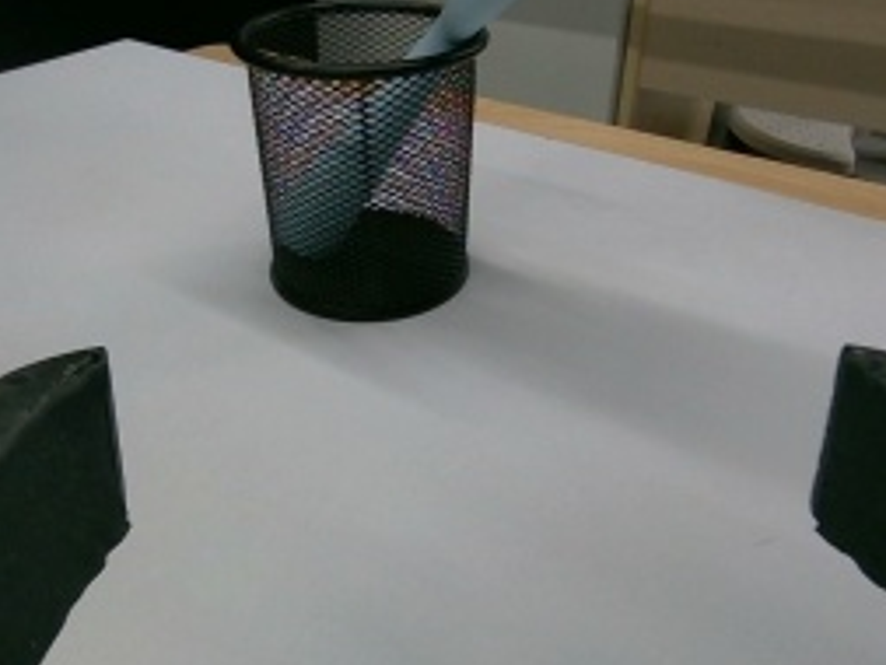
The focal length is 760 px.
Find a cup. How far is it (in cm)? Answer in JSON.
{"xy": [362, 110], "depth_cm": 24.3}
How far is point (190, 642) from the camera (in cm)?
18.0
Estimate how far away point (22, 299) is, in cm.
30.8
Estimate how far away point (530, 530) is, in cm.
20.6
